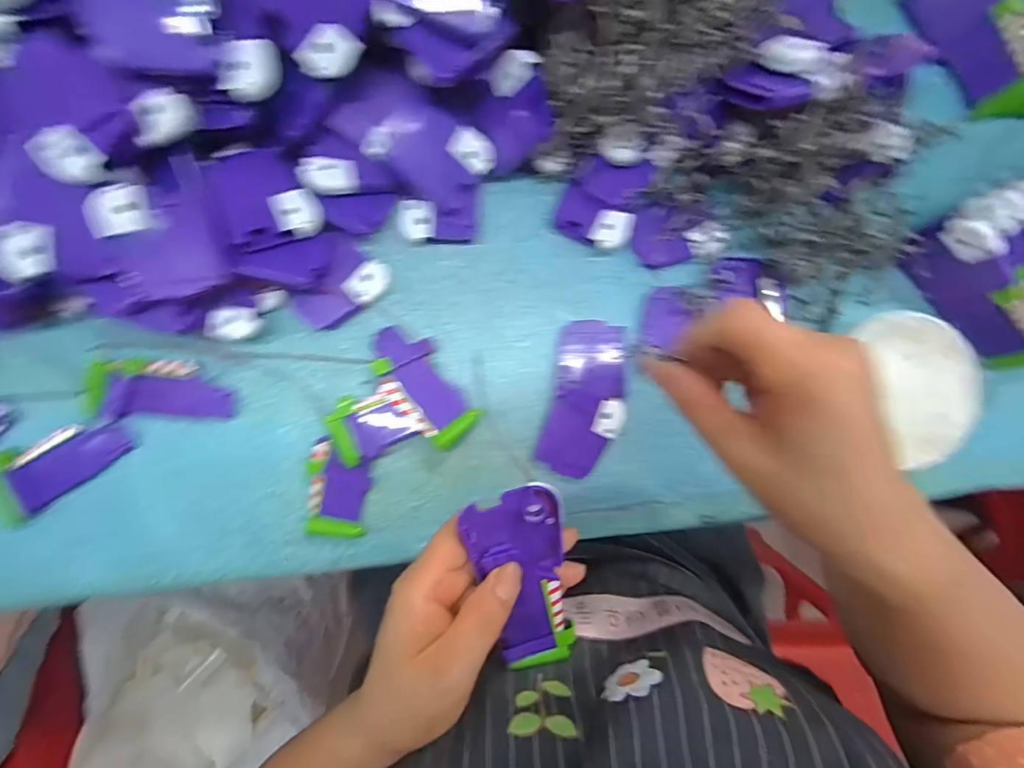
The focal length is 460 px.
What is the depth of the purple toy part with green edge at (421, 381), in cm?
31.5
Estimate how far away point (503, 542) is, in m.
0.245
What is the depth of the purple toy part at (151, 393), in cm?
30.1
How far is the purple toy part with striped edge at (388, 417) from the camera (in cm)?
30.7
